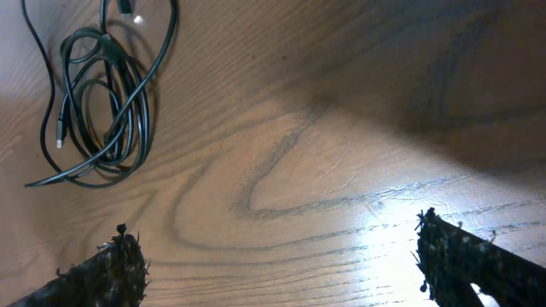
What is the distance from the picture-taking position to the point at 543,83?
117 mm

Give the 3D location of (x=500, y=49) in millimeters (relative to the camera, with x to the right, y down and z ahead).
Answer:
(103, -46, 122)

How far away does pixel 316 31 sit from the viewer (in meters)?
0.166

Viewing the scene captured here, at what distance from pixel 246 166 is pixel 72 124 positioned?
0.888 feet

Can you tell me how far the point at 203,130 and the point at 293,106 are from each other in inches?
3.30

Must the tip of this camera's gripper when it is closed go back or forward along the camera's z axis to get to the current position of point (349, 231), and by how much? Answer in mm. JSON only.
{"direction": "forward", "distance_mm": 76}

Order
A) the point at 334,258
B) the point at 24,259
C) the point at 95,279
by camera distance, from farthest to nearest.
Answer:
the point at 24,259
the point at 334,258
the point at 95,279

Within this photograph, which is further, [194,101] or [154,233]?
[154,233]

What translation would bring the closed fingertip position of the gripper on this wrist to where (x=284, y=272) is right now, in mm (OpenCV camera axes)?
(10, 52, 106)

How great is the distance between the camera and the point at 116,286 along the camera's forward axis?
83 millimetres

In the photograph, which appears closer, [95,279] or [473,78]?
[95,279]

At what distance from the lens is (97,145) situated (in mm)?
317

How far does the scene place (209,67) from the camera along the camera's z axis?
0.213 meters

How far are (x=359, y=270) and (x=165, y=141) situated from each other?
19.0 centimetres

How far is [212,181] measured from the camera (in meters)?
0.227

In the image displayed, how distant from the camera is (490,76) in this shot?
12.5 cm

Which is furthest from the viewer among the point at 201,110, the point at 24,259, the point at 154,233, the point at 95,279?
the point at 24,259

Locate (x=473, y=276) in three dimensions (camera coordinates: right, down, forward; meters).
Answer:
(0.049, 0.030, 0.066)

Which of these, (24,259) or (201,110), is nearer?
(201,110)

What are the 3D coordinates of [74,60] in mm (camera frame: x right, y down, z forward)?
(-225, -106, 315)

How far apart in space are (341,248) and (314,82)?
106 mm

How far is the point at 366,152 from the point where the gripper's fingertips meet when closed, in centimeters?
9.2

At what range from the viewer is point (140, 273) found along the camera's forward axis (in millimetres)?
96

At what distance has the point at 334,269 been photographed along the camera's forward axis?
0.588 ft

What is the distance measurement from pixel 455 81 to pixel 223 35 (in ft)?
0.498

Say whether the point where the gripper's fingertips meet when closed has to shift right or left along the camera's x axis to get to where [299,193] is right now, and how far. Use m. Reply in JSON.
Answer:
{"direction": "right", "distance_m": 0.020}

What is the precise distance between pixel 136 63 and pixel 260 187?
0.172 m
